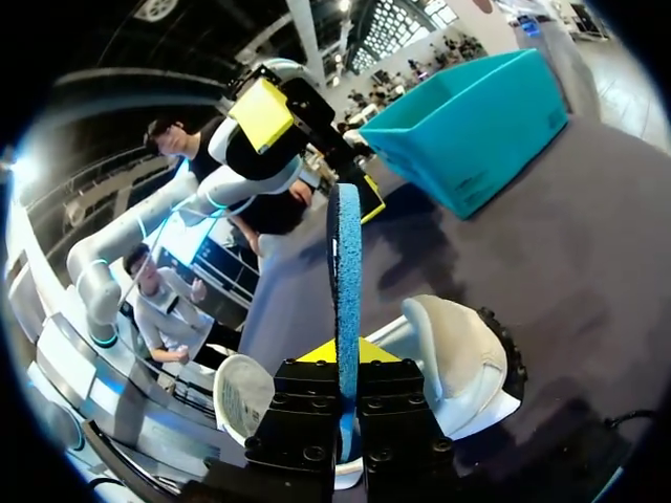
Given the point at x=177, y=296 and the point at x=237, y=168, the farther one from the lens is the point at x=177, y=296.
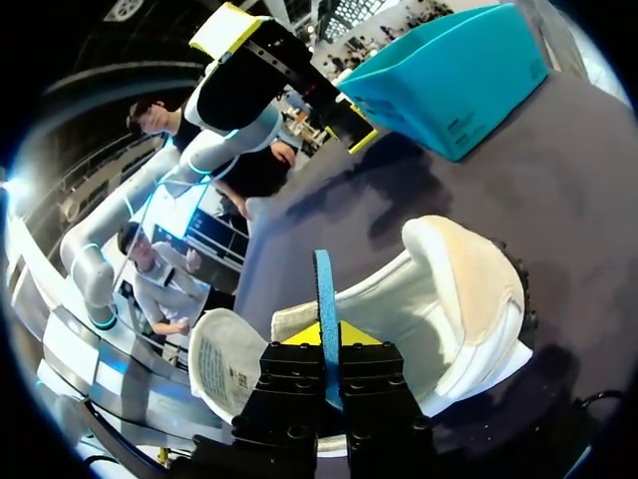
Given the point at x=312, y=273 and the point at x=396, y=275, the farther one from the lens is the point at x=312, y=273.
